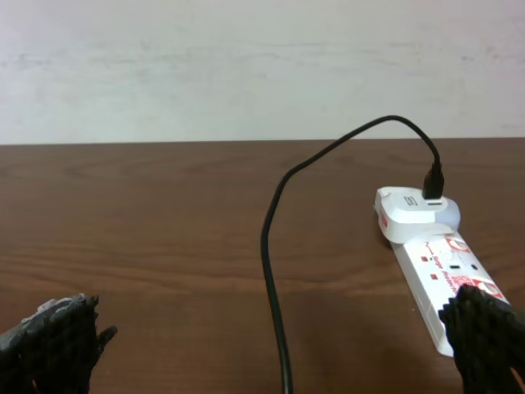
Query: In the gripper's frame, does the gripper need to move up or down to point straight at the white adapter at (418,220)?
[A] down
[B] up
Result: A
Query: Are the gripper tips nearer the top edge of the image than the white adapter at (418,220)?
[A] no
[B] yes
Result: A
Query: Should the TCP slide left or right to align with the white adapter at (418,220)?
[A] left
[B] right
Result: B
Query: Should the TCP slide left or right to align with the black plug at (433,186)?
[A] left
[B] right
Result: B
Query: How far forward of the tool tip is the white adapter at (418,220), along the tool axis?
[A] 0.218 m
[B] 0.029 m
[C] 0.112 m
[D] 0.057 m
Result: A
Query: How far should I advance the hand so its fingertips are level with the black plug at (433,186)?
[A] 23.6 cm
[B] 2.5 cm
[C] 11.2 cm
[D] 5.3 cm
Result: A
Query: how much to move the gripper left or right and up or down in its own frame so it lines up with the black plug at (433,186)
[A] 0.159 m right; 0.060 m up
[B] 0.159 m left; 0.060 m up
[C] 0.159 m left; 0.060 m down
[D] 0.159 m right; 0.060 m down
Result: D
